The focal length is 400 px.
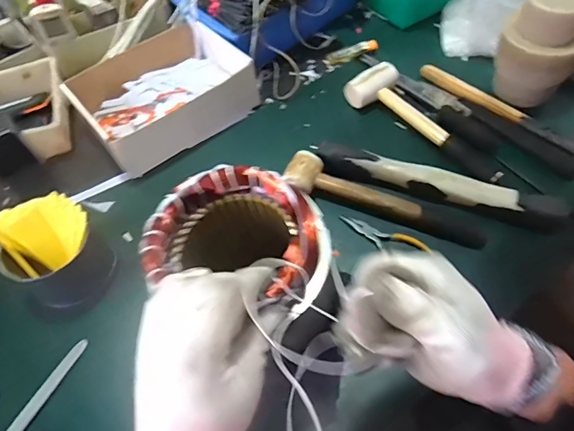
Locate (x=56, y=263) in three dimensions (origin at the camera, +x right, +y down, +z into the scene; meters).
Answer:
(-0.268, 0.056, 0.486)

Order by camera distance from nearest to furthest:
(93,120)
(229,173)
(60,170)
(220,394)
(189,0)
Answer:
(220,394) → (229,173) → (93,120) → (60,170) → (189,0)

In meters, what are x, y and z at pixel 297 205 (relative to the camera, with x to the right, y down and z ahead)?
(0.009, -0.009, 0.334)

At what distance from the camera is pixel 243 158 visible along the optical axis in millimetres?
633

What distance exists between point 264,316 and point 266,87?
0.498 meters

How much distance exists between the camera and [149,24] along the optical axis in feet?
2.449

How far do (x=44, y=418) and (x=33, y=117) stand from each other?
459 millimetres

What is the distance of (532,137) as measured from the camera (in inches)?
21.66

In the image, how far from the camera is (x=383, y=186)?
1.786 feet

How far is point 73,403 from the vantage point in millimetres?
436

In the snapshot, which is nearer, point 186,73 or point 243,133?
point 243,133

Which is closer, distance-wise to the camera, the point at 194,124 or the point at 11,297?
the point at 11,297

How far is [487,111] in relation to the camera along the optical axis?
1.909ft

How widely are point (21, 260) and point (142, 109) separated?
288mm

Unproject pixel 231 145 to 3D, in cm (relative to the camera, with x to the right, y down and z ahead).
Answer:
(-8.6, -11.1, 64.2)

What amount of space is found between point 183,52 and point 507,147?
0.554 m

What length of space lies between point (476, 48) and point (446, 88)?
4.54 inches

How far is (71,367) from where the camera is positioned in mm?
459

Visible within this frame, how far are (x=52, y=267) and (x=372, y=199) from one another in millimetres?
393

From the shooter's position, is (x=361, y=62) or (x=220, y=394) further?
(x=361, y=62)

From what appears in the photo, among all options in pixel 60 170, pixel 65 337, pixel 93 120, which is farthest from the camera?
pixel 60 170

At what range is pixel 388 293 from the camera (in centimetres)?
22.2

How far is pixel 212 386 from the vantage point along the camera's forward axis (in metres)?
0.250
